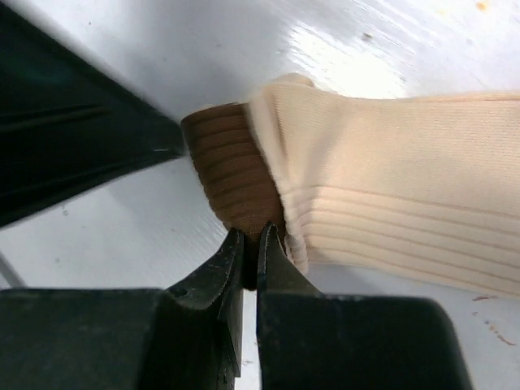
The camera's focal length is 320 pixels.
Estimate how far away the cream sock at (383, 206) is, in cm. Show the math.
True size: about 7.4 cm
Endpoints: (379, 269), (391, 100)
Apparent size = sqrt((391 - 379)^2 + (269 - 100)^2) = 169 px
Depth = focal length * true size / apparent size = 320 * 7.4 / 169 = 14.0 cm
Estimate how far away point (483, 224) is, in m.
0.127
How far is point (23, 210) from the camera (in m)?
0.087
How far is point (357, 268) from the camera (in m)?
0.152
